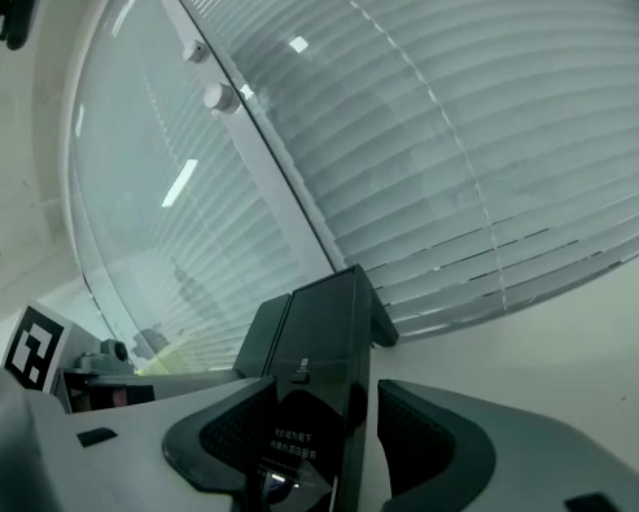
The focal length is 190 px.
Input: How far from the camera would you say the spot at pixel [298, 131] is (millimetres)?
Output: 192 millimetres.
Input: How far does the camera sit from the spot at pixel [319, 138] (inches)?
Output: 7.4 inches.
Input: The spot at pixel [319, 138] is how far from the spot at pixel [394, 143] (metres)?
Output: 0.073 metres.
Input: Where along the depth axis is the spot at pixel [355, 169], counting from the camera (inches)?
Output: 7.2 inches.
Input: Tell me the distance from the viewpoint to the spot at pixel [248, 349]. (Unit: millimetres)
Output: 140 millimetres.
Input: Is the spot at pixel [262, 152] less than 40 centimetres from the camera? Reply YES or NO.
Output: YES.
